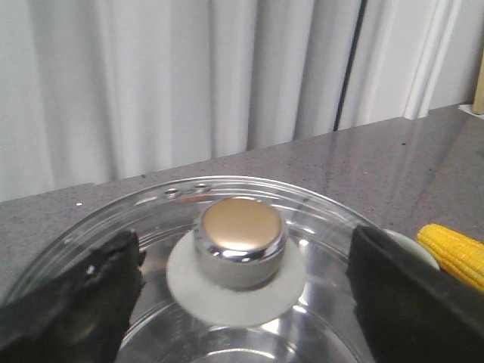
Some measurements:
lateral correction for the yellow corn seen at column 459, row 253 ... Right
the yellow corn seen at column 459, row 253 axial distance ahead of gripper ... 0.246m
